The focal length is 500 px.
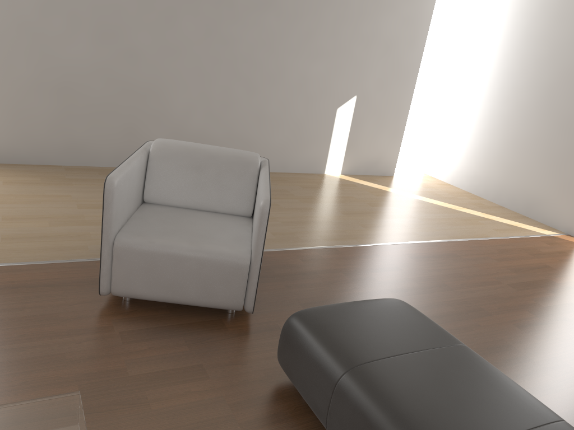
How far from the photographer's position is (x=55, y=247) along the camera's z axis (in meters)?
2.94

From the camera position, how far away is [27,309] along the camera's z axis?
90.8 inches

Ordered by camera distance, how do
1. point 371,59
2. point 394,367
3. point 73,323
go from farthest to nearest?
point 371,59 > point 73,323 > point 394,367

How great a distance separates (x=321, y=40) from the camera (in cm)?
521

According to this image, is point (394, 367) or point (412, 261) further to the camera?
point (412, 261)

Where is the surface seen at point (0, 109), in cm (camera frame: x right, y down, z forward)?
(-236, -87, 410)

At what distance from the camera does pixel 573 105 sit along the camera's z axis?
5025 mm

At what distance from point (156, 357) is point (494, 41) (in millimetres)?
5452

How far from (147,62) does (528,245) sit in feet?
12.6

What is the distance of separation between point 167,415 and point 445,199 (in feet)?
14.9

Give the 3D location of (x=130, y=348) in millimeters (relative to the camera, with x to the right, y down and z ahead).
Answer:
(-680, 580, 2158)

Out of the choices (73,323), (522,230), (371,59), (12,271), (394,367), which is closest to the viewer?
(394,367)

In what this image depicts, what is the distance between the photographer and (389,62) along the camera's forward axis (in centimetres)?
570

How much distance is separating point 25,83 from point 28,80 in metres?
0.04

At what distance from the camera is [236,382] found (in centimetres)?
206

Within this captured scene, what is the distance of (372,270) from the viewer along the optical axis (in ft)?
11.1

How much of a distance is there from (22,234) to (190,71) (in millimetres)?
2338

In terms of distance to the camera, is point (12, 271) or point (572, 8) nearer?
point (12, 271)

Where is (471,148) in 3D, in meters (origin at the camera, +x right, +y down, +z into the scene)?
(2.28, -0.83, 6.14)

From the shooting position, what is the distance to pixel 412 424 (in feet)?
4.90

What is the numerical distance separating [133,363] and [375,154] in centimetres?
459

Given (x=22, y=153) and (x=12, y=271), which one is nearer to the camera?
(x=12, y=271)

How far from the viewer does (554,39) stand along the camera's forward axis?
5.19 metres
